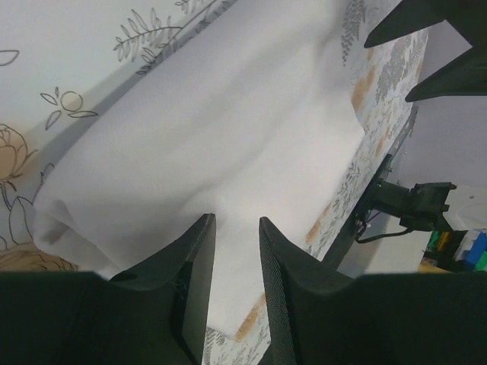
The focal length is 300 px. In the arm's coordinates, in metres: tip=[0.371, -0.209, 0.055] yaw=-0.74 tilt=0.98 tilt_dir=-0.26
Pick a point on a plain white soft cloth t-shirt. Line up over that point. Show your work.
Plain white soft cloth t-shirt: pixel (240, 131)
Where the gripper would land: (199, 205)
Gap right in the image ~ 0.034 m
Gap up in the image ~ 0.034 m
Image right, in the arm's axes = (cos(yaw), sin(yaw)) = (cos(-0.74), sin(-0.74)) = (0.738, -0.674)
Image up, in the arm's axes = (-sin(yaw), cos(yaw)) = (0.674, 0.738)
Move = gap right * image right + gap up * image up = 0.034 * (0.738, -0.674) + 0.034 * (0.674, 0.738) = (0.048, 0.002) m
Goal = tip + move = (0.371, -0.209) + (0.048, 0.002) = (0.419, -0.207) m
Length of the move = sqrt(0.048**2 + 0.002**2) = 0.048 m
Already lined up (within 0.02 m)? 0.048 >= 0.02, so no
